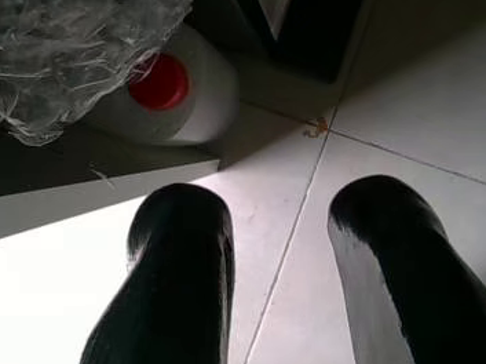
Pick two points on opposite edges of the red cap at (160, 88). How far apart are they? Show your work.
True span ~ 4.2 cm
Opposite edges: (142, 106), (183, 66)
Span in the image = sqrt((183 - 142)**2 + (106 - 66)**2) = 57 px
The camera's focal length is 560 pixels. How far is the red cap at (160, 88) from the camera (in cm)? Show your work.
Distance from the camera = focal length * true span / span in the image = 560 * 4.2 / 57 = 41.3 cm
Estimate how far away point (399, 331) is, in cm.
6.8
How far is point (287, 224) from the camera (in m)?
0.649
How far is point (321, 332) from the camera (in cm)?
65.2
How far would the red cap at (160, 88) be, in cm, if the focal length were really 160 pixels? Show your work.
Distance from the camera = focal length * true span / span in the image = 160 * 4.2 / 57 = 11.8 cm
